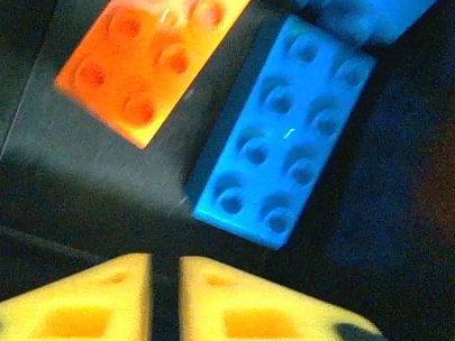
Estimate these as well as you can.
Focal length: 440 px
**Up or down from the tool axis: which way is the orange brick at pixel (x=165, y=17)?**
Up.

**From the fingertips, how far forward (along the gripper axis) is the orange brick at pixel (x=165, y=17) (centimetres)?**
5.3 centimetres forward.

